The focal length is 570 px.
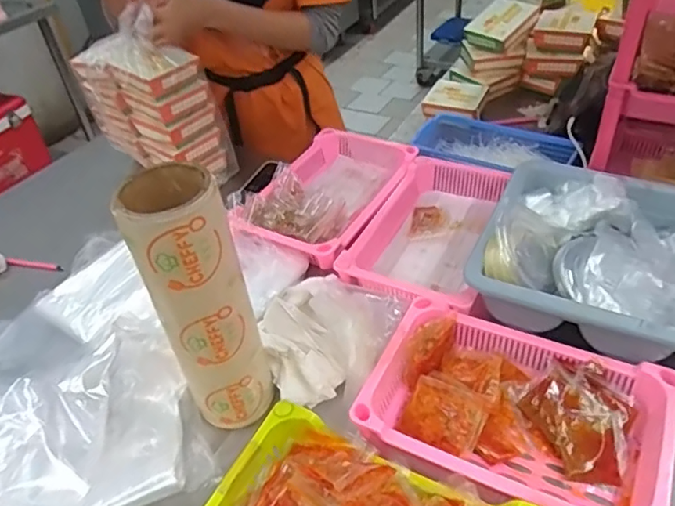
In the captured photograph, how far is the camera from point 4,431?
656mm

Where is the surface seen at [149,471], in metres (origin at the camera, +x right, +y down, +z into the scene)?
(-0.204, 0.236, 0.613)

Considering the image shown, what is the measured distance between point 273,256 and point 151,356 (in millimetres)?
225

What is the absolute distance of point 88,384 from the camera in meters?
0.66

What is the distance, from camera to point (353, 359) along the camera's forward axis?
63.8cm

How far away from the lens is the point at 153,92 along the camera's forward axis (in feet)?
2.88

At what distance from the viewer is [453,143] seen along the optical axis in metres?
1.03

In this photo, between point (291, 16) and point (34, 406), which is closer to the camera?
point (34, 406)

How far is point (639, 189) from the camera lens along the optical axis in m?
0.76

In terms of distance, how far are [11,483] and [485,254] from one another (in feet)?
1.96

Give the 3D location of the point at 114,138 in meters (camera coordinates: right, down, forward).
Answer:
(-0.394, -0.203, 1.001)

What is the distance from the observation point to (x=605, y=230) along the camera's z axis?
746 millimetres

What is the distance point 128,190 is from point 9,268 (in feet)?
1.74

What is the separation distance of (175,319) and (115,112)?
553 millimetres

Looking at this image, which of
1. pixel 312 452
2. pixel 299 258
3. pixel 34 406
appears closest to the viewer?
pixel 312 452

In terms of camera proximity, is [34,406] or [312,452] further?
[34,406]

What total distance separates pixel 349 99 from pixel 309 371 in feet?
7.12

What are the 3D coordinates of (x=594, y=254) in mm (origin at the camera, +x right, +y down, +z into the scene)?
(312, 2, 687)

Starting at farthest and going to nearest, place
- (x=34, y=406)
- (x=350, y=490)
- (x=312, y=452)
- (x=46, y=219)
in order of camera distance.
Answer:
(x=46, y=219), (x=34, y=406), (x=312, y=452), (x=350, y=490)

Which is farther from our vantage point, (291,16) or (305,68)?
(305,68)

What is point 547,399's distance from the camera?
0.61m

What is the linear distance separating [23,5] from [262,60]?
1272 millimetres

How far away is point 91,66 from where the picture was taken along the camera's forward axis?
90.0 centimetres
